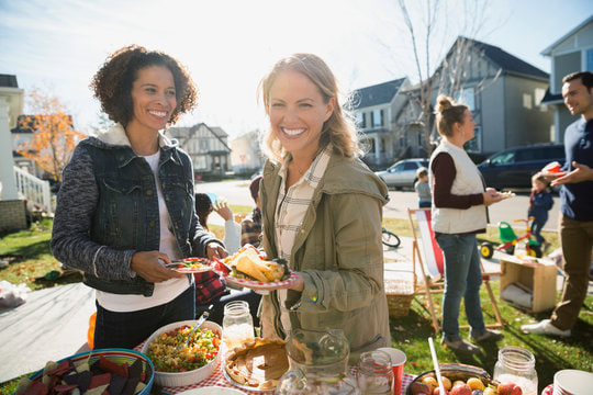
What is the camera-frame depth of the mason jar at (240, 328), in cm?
207.4
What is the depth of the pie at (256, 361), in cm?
168.0
